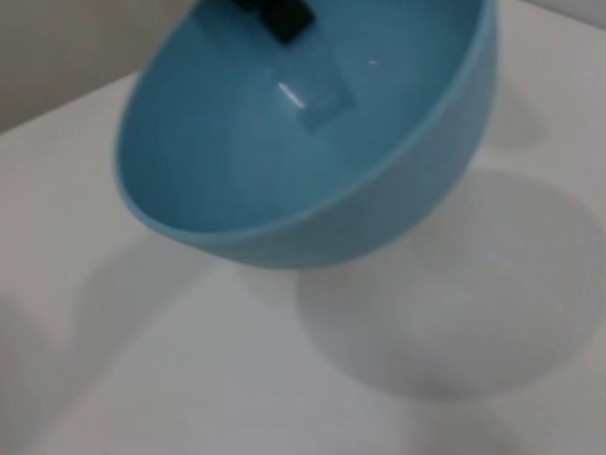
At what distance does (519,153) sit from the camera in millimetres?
369

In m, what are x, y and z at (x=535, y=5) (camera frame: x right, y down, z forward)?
(0.187, -0.179, 0.481)

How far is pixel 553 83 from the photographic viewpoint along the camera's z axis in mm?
412

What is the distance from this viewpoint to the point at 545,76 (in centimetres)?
41.9

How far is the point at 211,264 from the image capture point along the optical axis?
37.3cm

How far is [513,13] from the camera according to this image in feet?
1.58

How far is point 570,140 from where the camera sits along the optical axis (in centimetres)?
36.9

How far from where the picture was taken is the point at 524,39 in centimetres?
45.3

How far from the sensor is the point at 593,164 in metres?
0.35

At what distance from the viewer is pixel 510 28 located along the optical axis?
1.533 ft
